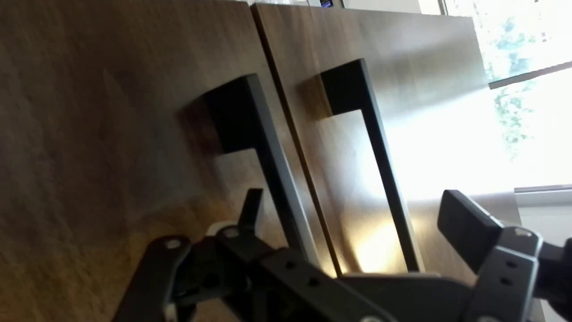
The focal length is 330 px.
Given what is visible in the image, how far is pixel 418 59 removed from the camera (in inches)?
15.42

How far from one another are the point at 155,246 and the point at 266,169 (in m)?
0.066

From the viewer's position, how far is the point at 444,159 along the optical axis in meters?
0.417

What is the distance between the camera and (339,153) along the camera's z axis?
0.251 m

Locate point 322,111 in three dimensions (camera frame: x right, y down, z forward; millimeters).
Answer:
(26, -38, 241)

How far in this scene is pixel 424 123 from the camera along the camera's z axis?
0.382 meters

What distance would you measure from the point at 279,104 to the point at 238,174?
0.058 m

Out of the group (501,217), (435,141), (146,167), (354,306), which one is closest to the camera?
(354,306)

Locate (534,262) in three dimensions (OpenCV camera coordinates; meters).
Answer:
(0.069, 0.028, 0.092)

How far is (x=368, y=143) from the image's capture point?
283mm

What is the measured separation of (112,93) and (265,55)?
3.89 inches

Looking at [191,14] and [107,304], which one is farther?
[191,14]

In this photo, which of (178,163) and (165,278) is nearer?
(165,278)

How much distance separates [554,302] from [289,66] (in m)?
0.181

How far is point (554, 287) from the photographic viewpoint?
11.3 cm

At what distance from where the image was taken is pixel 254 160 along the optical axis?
7.42 inches

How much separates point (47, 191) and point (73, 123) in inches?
1.06

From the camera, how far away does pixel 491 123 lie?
626 millimetres

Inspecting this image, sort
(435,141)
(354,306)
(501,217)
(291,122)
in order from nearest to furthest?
(354,306) < (291,122) < (435,141) < (501,217)

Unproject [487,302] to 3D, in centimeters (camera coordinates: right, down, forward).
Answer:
(4.5, 3.2, 7.5)

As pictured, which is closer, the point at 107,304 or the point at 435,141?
the point at 107,304

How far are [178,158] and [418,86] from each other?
316mm

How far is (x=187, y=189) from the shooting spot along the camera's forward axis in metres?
0.156
